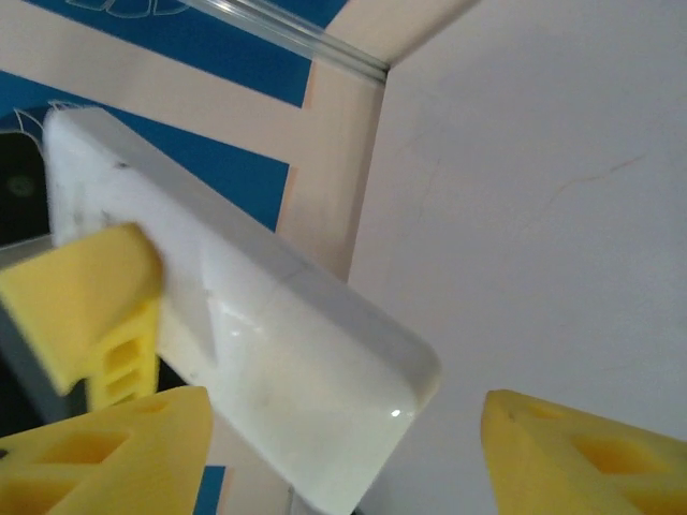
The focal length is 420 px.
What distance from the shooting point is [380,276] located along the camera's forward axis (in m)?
0.646

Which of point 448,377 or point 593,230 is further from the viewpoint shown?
point 448,377

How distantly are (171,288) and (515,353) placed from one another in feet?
1.204

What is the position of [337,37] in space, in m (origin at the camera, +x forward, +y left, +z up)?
(0.772, 0.007, 0.406)

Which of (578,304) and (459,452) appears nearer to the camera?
(578,304)

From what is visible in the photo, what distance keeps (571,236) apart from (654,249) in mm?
69

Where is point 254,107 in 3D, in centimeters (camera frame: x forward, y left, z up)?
(74.1, 15.2, 26.4)

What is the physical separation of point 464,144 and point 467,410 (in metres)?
0.319

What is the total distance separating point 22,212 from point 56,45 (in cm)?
61.7

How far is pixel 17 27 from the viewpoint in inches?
23.32

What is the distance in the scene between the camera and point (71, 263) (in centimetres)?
9.9

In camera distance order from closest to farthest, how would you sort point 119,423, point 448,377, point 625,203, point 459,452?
point 119,423, point 625,203, point 459,452, point 448,377

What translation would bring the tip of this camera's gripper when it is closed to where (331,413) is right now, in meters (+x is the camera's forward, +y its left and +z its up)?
(-0.010, 0.003, 0.002)

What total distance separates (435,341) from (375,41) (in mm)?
556

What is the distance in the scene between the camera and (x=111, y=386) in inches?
4.34

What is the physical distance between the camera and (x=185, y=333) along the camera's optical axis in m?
0.105

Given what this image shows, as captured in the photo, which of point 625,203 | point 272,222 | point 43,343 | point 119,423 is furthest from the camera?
point 272,222

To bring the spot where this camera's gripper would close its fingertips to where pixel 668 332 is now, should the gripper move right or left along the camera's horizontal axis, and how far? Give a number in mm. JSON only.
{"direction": "right", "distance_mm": 223}

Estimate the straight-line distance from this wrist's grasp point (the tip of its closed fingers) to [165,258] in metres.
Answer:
0.055

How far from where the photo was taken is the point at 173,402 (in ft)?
0.264

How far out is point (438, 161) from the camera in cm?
57.5

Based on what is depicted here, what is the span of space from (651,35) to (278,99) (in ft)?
1.856

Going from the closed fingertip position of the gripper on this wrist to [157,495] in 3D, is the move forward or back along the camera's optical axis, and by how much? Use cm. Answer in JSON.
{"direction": "back", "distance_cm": 2.3}

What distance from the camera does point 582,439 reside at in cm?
6.9

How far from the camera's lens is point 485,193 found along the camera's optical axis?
47.8 centimetres

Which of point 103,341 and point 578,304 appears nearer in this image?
point 103,341

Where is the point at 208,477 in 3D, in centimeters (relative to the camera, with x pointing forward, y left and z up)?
(69.1, 21.9, -36.4)
